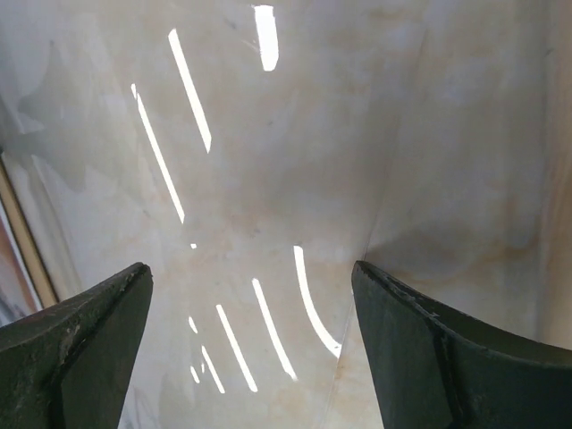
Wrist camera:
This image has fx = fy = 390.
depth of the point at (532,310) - 12.4 cm
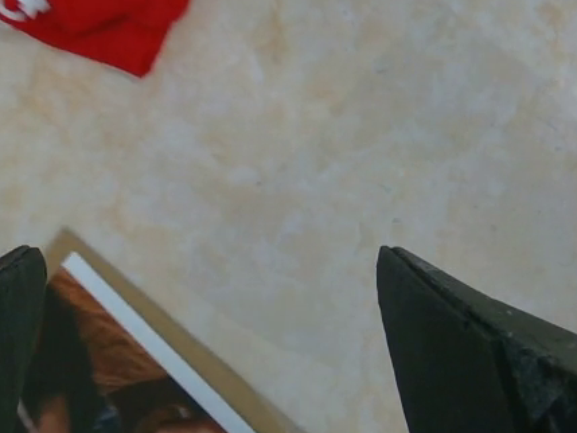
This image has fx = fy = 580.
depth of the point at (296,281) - 46.4 cm
